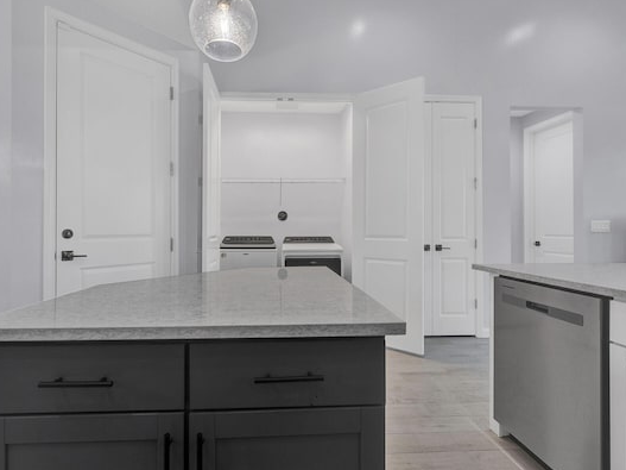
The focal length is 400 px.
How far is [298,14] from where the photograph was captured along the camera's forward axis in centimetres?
369

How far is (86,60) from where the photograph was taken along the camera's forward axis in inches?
98.8

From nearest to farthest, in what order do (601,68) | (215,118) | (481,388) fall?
(481,388) < (215,118) < (601,68)

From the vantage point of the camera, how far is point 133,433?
0.83m

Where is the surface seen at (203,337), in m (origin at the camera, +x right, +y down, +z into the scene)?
(-0.23, 0.22, 0.84)

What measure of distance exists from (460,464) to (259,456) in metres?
1.40

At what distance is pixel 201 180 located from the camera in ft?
10.7

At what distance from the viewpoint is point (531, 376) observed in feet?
6.05

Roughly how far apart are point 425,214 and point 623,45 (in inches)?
100

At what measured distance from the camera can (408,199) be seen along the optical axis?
3.43 meters

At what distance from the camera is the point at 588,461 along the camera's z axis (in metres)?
1.52

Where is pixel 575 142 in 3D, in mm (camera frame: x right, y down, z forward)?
(2590, -919, 4141)

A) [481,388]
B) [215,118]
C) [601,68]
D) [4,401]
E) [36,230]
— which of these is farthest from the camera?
[601,68]

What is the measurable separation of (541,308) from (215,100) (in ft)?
8.98

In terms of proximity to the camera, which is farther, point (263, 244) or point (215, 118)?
point (263, 244)

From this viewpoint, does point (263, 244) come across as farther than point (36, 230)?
Yes

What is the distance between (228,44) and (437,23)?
290cm

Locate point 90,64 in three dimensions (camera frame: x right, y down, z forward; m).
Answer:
(-1.45, -1.11, 2.53)

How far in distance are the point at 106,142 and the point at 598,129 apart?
440 cm

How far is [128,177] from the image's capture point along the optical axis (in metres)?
2.77

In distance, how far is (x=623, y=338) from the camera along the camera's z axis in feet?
4.58

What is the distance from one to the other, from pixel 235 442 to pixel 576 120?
178 inches

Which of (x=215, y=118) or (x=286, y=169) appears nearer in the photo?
(x=215, y=118)
